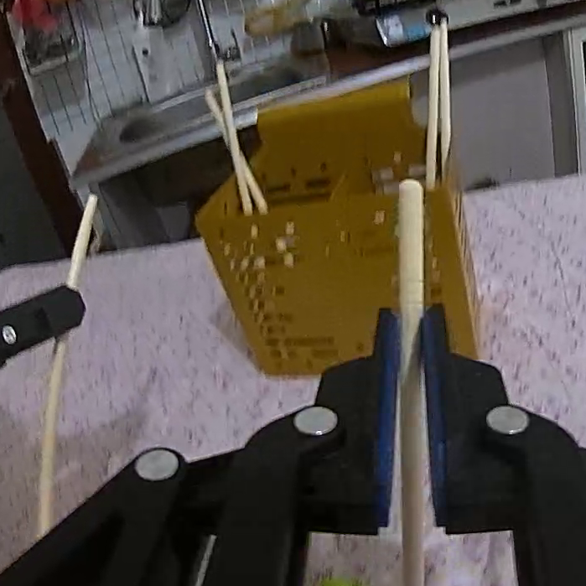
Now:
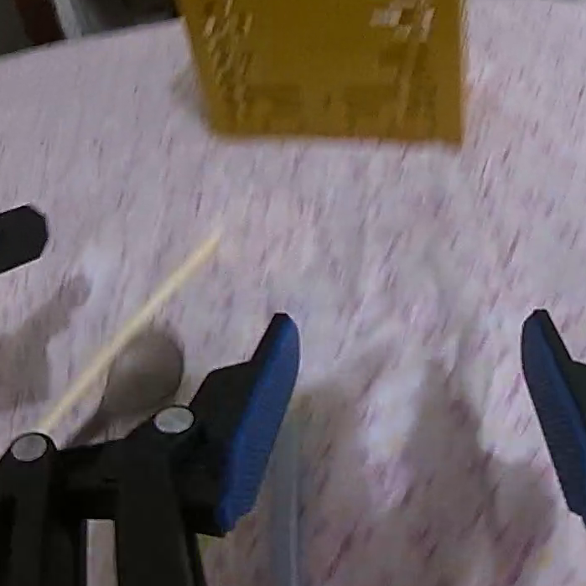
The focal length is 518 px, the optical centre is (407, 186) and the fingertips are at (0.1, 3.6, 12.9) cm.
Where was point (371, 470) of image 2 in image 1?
out of view
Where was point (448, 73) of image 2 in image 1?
[460, 318]
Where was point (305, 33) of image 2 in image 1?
[333, 295]
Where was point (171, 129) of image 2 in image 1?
[222, 364]
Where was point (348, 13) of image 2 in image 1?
[368, 278]
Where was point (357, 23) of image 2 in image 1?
[377, 285]
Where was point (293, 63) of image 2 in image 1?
[325, 320]
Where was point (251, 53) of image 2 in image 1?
[289, 315]
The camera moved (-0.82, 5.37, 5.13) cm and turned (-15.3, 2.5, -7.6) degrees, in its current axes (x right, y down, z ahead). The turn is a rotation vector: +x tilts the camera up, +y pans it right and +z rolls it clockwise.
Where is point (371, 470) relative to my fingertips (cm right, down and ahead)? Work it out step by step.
Match in image 1: out of view, so can't triangulate
Depth by eye ~ 15.1 cm
Right of the camera ~ -1.2 cm
Down from the camera ~ 9.3 cm
Offset = (right, down, depth) - fingertips = (-1.2, 9.3, 15.1) - (0.1, 3.6, 12.9) = (-1.3, 5.7, 2.2) cm
If I closed now, would that point be between the fingertips? no
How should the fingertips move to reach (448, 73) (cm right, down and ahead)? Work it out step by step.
Match in image 1: (460, 318)
Lens distortion: small
With the camera's turn undone = (460, 318) rotated by (15.3, -2.5, 7.6) degrees = (428, 181)
Disparity in y = 181 - 73 = 108 px
Pixels from centre = 181 - 186 = -5 px
Depth = (focal length * move down - pixels from centre * move ahead) / disparity = (518 * 5.37 - (-5) * 5.13) / 108 = (2781.66 - (-25.65)) / 108 = 2807.31 / 108 = 26.0 cm
Right of the camera = (x - centre x) * depth / focal length = (448 - 407) * 26.0 / 518 = 2.1 cm
Down from the camera = (y - centre y) * depth / focal length = (73 - 186) * 26.0 / 518 = -5.7 cm
Offset = (right, down, depth) - fingertips = (2.1, -5.7, 26.0) - (0.1, 3.6, 12.9) = (2.0, -9.3, 13.1) cm
If I closed now, would that point be between the fingertips? no
